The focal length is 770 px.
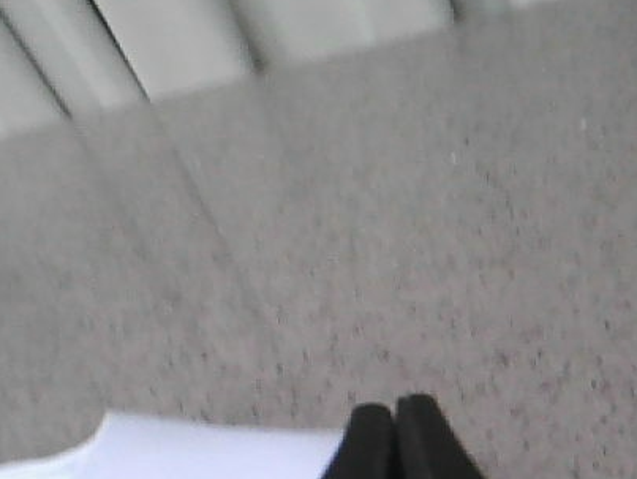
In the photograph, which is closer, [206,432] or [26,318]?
[206,432]

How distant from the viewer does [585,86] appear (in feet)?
1.43

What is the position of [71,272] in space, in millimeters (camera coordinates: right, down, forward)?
(-142, 19, 468)

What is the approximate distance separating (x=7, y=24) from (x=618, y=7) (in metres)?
0.46

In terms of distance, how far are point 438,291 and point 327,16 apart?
0.33 meters

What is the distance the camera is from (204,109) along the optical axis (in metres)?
0.60

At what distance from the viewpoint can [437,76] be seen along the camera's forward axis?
0.52 metres

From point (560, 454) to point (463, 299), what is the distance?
92mm

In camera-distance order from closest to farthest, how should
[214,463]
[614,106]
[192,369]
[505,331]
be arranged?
1. [214,463]
2. [505,331]
3. [192,369]
4. [614,106]

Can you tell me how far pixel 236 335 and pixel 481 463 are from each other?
0.476 feet

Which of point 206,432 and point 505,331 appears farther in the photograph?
point 505,331

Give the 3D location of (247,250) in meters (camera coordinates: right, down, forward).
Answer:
(-0.038, 0.006, 0.424)

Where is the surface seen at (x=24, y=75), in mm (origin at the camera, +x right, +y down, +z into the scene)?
(-236, -133, 662)

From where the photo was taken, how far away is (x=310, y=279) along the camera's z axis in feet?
1.26

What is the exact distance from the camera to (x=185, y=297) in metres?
0.41

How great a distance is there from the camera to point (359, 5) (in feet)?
1.93

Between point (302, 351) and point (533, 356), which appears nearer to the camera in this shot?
point (533, 356)

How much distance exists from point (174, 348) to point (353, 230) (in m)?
0.11

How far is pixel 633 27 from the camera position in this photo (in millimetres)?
475

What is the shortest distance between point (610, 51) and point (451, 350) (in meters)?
0.25

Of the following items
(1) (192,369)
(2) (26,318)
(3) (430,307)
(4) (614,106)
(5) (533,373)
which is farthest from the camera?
(2) (26,318)

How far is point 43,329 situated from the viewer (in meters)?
0.43

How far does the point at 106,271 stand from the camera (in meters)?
0.46
